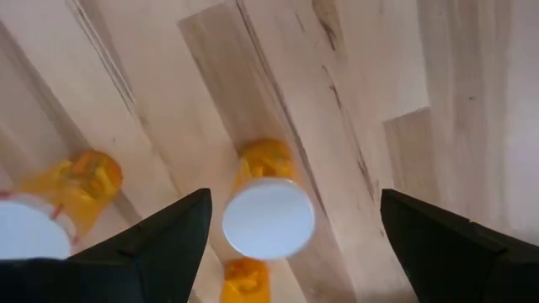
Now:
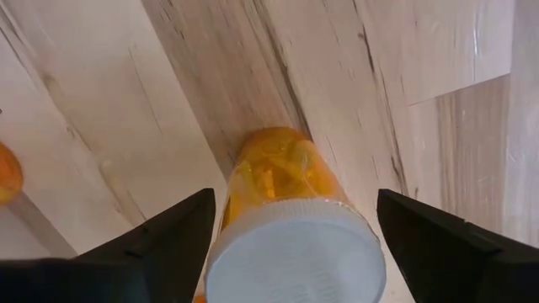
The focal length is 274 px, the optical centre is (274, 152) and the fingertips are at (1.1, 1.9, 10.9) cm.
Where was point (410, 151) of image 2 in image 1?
[370, 158]
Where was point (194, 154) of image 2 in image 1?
[228, 160]
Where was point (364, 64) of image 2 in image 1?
[333, 104]
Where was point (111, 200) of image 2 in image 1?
[175, 194]
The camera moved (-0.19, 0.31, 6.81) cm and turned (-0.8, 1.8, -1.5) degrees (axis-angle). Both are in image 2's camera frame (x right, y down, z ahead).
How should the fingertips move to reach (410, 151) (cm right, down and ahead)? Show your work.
Same point in image 1: (370, 158)
Lens distortion: small
Corrected for the turn = (370, 158) rotated by (0.8, -1.8, 1.5) degrees = (360, 157)
Parallax in x = 360 - 410 = -50 px
Pixels from centre = 360 - 274 = 86 px
Depth = (focal length * move right - pixels from centre * move ahead) / parallax = (274 * (-0.19) - 86 * 6.81) / (-50) = (-52.06 - 585.66) / (-50) = -637.72 / (-50) = 12.8 cm
Right of the camera = (x - centre x) * depth / focal length = (410 - 274) * 12.8 / 274 = 6.4 cm
Down from the camera = (y - centre y) * depth / focal length = (151 - 152) * 12.8 / 274 = 0.0 cm
Offset = (right, down, depth) - fingertips = (6.4, 0.0, 12.8) - (1.1, 1.9, 10.9) = (5.3, -1.9, 1.9) cm
Between the fingers? no
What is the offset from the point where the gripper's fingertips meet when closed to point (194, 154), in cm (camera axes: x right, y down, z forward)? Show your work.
Same point in image 1: (228, 160)
Lens distortion: small
Corrected for the turn = (228, 160) rotated by (0.8, -1.8, 1.5) degrees = (219, 155)
Parallax in x = 219 - 194 = 25 px
Pixels from centre = 219 - 274 = -55 px
Depth = (focal length * move right - pixels from centre * move ahead) / parallax = (274 * (-0.19) - (-55) * 6.81) / 25 = (-52.06 - (-374.55)) / 25 = 322.49 / 25 = 12.9 cm
Right of the camera = (x - centre x) * depth / focal length = (194 - 274) * 12.9 / 274 = -3.8 cm
Down from the camera = (y - centre y) * depth / focal length = (154 - 152) * 12.9 / 274 = 0.1 cm
Offset = (right, down, depth) - fingertips = (-3.8, 0.1, 12.9) - (1.1, 1.9, 10.9) = (-4.9, -1.8, 2.0) cm
Between the fingers? no
